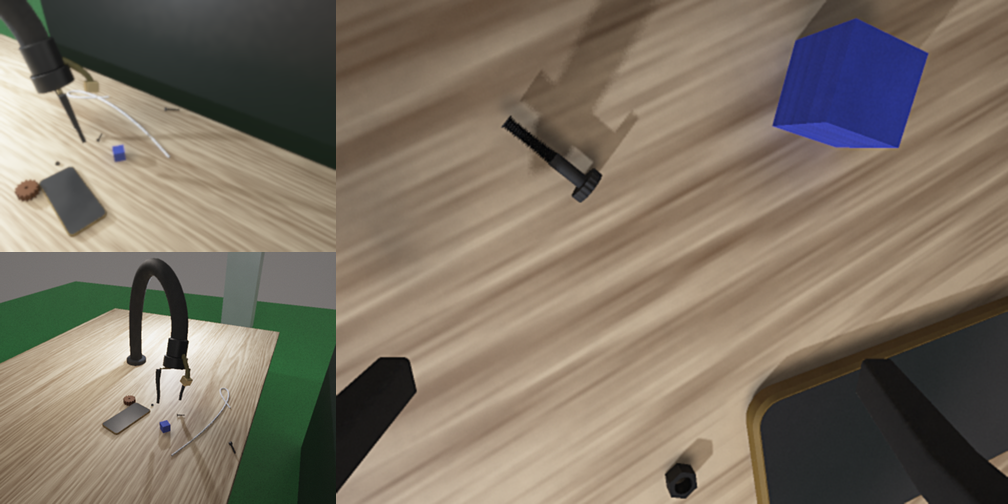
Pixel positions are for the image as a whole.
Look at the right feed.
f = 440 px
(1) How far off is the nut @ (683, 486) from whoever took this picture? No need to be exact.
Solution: Approximately 15 cm.
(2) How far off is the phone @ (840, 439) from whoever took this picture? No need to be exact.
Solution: Approximately 17 cm.
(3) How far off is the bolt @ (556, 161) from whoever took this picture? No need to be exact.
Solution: Approximately 11 cm.
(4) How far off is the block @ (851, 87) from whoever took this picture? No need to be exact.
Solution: Approximately 11 cm.
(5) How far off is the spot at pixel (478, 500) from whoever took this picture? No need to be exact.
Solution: Approximately 13 cm.
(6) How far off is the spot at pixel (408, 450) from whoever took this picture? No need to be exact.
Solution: Approximately 12 cm.
